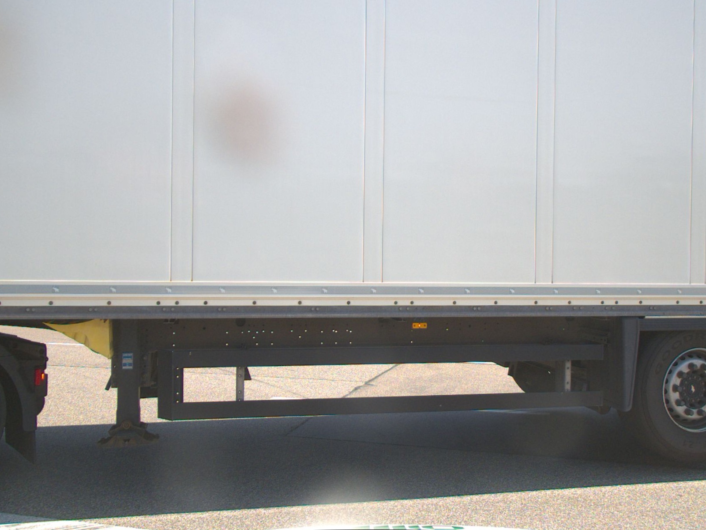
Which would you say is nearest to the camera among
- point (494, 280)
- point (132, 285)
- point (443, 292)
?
point (132, 285)

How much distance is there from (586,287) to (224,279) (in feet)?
8.17

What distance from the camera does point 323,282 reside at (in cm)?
491

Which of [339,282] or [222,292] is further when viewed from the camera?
[339,282]

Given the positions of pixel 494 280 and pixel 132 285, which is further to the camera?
pixel 494 280

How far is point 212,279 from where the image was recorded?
15.7 feet

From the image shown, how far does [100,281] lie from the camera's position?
4629 mm

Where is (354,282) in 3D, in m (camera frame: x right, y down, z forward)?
(0.01, 0.11, 4.95)

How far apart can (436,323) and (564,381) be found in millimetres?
2939

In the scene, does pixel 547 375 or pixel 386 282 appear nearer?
pixel 386 282

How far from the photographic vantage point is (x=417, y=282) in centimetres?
502

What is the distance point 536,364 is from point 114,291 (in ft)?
13.7

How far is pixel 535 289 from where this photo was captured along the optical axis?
4.86 metres

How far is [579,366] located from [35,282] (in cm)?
422

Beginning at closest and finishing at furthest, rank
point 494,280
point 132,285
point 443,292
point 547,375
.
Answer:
1. point 132,285
2. point 443,292
3. point 494,280
4. point 547,375

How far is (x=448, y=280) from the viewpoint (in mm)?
5072

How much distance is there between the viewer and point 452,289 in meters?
4.75

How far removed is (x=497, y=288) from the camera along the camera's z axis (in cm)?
481

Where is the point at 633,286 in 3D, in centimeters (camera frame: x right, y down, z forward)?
(200, 14, 504)

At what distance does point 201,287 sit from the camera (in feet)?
14.6

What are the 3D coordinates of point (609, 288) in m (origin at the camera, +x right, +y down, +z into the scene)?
(1.79, 0.16, 4.94)

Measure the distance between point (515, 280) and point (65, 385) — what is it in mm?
3120

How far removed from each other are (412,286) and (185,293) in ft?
4.74
